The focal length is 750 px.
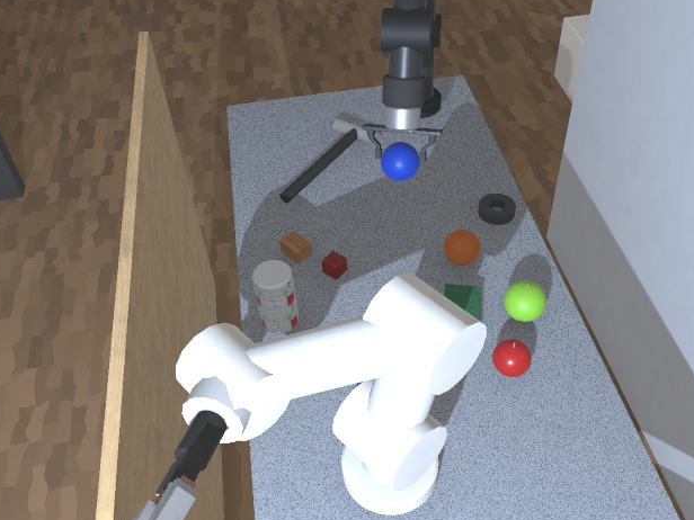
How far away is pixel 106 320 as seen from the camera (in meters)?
2.15

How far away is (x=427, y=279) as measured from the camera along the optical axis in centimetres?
135.7

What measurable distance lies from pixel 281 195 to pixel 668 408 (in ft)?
3.21

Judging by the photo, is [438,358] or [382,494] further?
[382,494]

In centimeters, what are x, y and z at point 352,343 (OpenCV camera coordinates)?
(0.6, 10.2, 91.0)

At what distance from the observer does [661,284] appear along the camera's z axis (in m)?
1.61

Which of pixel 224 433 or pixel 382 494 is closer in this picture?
pixel 224 433

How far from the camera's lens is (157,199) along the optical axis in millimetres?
1436

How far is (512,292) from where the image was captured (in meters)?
1.25

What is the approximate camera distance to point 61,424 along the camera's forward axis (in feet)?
6.28

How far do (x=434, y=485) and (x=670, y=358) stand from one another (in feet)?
2.66

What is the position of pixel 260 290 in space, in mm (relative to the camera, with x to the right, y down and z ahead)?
(-140, 50, 1211)

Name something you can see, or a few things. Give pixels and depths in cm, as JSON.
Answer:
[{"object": "block", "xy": [295, 247], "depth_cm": 138.7}, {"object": "ball", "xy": [400, 161], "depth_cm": 123.1}, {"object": "hammer", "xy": [328, 157], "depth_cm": 158.5}]

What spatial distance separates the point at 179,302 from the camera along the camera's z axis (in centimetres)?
152.8

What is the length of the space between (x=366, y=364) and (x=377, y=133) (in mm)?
831

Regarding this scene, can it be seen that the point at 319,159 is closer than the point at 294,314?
No

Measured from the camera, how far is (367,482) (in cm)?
104.9

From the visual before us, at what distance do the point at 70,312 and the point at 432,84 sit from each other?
1.25 m
